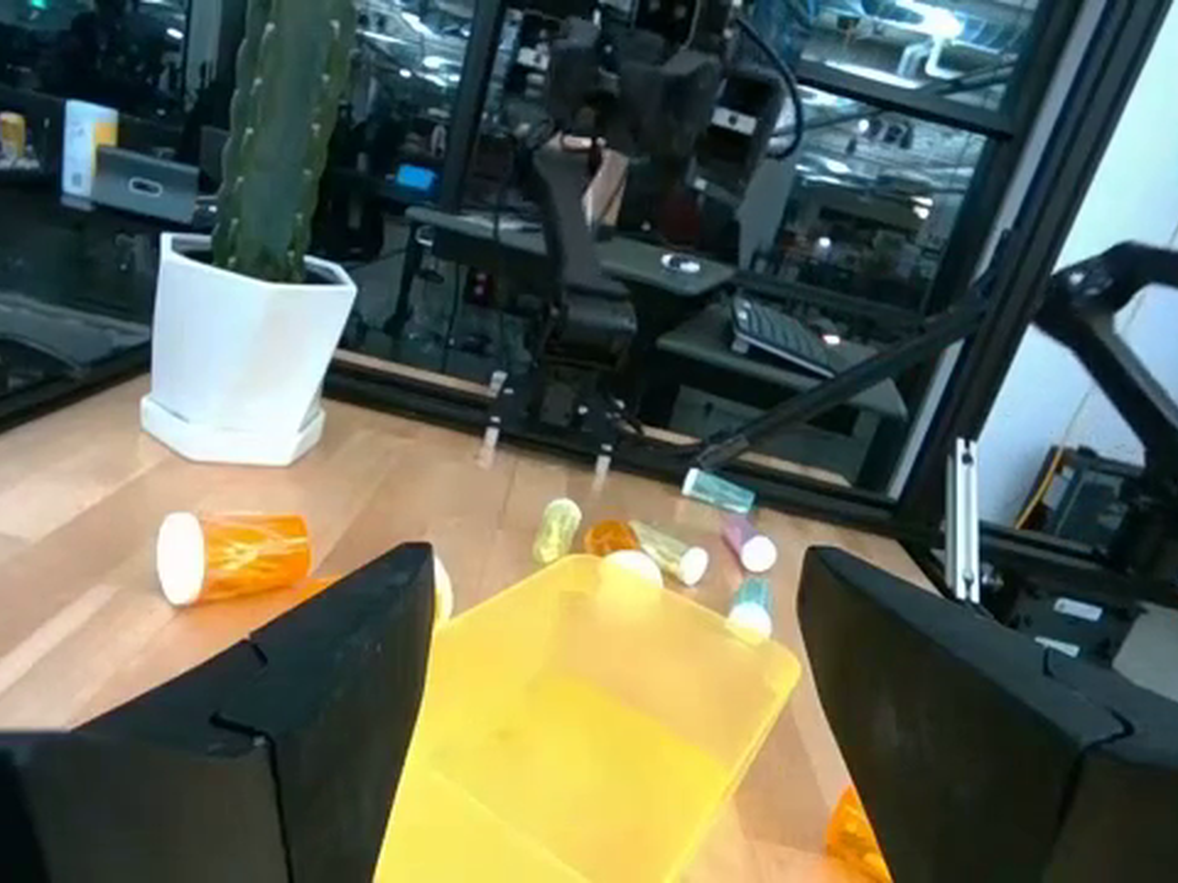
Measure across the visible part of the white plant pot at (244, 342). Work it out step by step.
Real span ≈ 12.0 cm
Edge pixels: (154, 342), (326, 365)
Apparent span = √((326 − 154)² + (365 − 342)²) = 174 px
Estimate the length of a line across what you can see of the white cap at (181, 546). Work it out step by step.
Real span ≈ 4.5 cm
Edge pixels: (181, 513), (181, 604)
Apparent span = 604 − 513 = 91 px
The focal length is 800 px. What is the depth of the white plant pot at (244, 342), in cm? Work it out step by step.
Distance = focal length × real span / apparent span = 800 × 12.0 / 174 = 55.2 cm
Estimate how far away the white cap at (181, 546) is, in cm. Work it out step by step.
Distance = focal length × real span / apparent span = 800 × 4.5 / 91 = 39.6 cm
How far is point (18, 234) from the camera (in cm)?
336.9
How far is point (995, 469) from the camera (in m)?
3.37
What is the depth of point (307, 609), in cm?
8.4
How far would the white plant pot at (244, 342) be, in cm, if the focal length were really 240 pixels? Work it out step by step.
Distance = focal length × real span / apparent span = 240 × 12.0 / 174 = 16.6 cm
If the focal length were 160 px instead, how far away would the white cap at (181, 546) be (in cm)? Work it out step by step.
Distance = focal length × real span / apparent span = 160 × 4.5 / 91 = 7.9 cm
